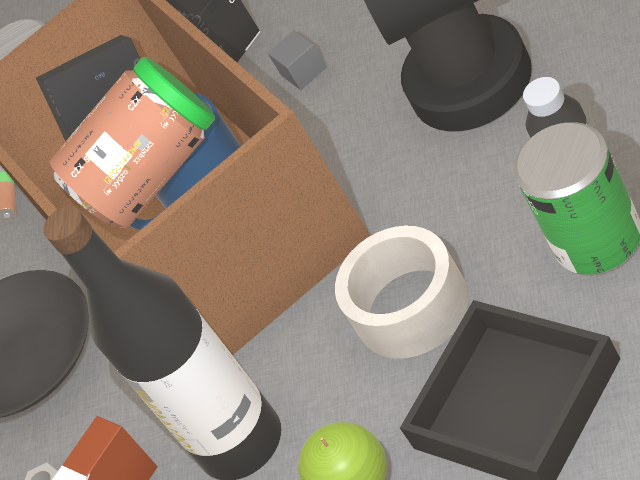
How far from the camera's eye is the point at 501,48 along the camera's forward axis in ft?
5.476

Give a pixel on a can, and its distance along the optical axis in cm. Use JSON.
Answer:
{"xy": [578, 198], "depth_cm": 145.0}

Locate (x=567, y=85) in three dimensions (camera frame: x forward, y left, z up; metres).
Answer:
(1.661, -0.214, 0.134)

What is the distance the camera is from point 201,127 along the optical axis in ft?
5.242

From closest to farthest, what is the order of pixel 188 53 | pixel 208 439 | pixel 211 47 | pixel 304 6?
pixel 208 439 → pixel 211 47 → pixel 188 53 → pixel 304 6

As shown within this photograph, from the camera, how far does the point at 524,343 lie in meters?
1.510

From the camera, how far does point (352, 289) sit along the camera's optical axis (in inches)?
61.69

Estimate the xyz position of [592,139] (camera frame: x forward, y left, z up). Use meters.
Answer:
(1.464, -0.208, 0.077)

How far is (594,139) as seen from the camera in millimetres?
1463

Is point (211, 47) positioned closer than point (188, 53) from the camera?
Yes

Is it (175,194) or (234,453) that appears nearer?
(234,453)

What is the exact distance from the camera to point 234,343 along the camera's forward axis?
63.81 inches

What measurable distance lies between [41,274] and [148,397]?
1.017ft

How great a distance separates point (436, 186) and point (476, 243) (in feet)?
0.263

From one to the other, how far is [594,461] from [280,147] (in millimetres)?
353

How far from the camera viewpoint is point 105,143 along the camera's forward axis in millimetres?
1577

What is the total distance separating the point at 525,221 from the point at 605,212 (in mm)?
126

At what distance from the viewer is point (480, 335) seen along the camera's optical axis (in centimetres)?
152.7
